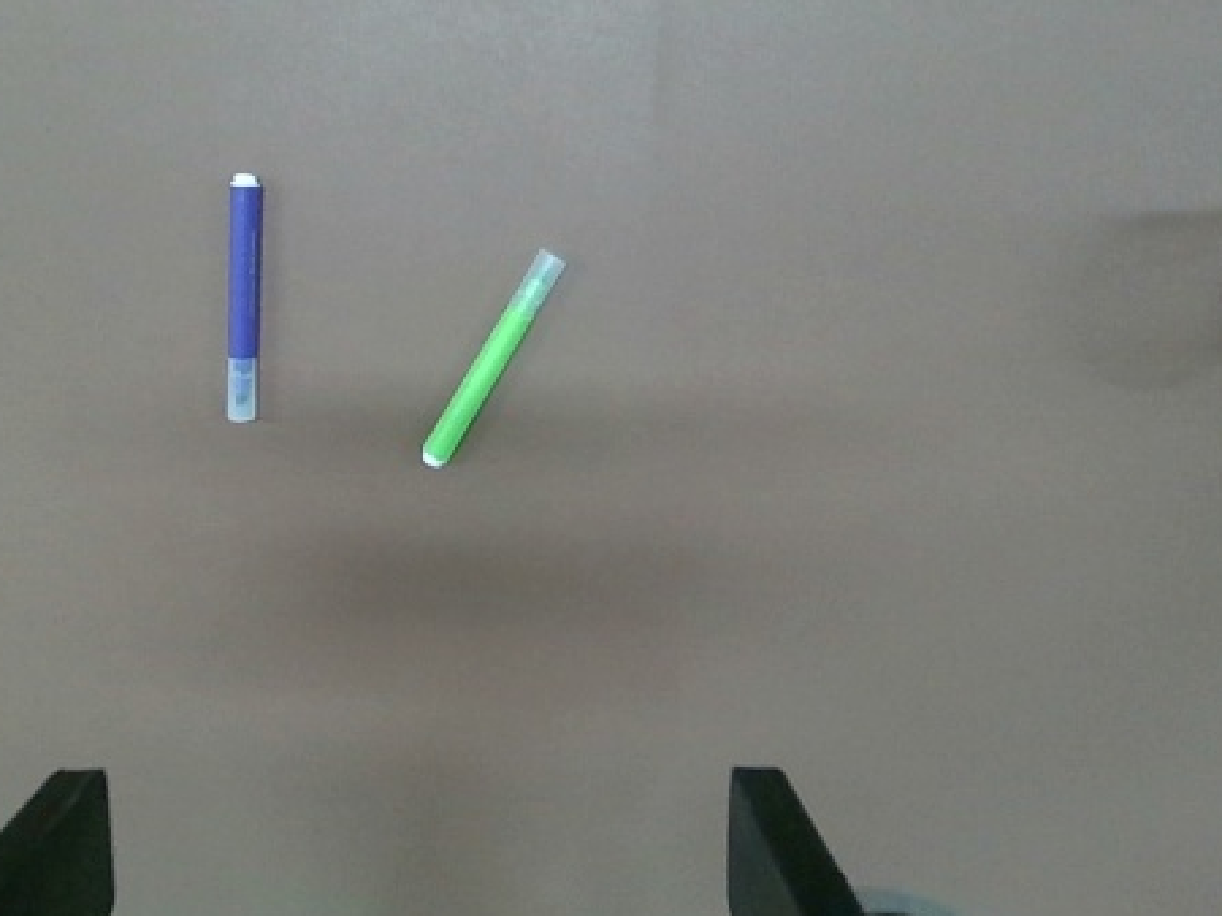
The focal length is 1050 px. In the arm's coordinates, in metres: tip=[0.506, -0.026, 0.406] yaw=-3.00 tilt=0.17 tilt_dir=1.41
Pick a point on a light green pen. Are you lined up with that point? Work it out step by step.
Light green pen: at (494, 359)
Going straight down, the gripper lands at: (505, 328)
Error right in the picture ≈ -0.006 m
Error up in the picture ≈ -0.016 m
Picture right, in the arm's axes = (cos(yaw), sin(yaw)) = (cos(-3.00), sin(-3.00)) = (-0.990, -0.141)
Picture up, in the arm's axes = (-sin(yaw), cos(yaw)) = (0.141, -0.990)
Move = error right × picture right + error up × picture up = -0.006 × (-0.990, -0.141) + (-0.016) × (0.141, -0.990) = (0.004, 0.017) m
Goal = tip + move = (0.506, -0.026) + (0.004, 0.017) = (0.510, -0.009) m
Length of the move = √(0.004² + 0.017²) = 0.017 m
Lined up (within 0.02 m)? 0.017 < 0.02, so yes
